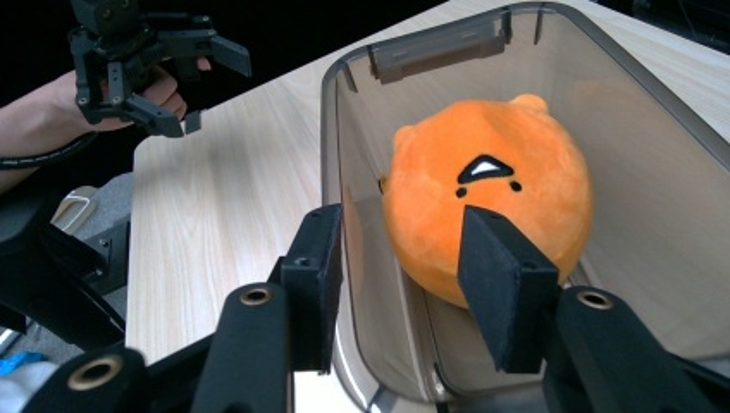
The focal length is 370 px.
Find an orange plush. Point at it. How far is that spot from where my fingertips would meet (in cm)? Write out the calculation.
Where the fingertips would meet: pixel (394, 235), depth ≈ 11.2 cm
Orange plush: pixel (488, 155), depth ≈ 19.1 cm
Ahead = object depth - fingertip depth = 19.1 - 11.2 = 7.9 cm
Right of the fingertips ≈ 5.4 cm
Down from the fingertips ≈ -3.5 cm
Distance = √(ahead² + right² + down²) = √(7.9² + 5.4² + (-3.5)²) = 10.2 cm
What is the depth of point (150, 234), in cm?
38.7
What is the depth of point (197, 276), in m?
0.338
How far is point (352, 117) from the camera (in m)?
0.258
